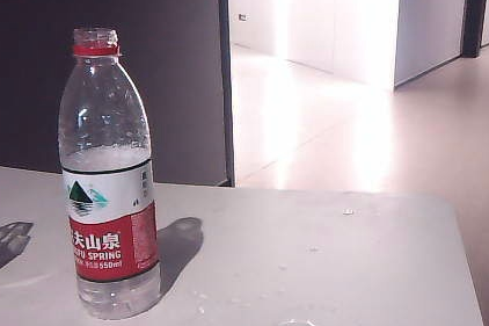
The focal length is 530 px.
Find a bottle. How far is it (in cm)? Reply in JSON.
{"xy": [102, 123], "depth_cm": 38.1}
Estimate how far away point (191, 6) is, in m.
2.29
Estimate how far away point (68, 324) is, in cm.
42.3
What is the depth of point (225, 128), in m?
2.71
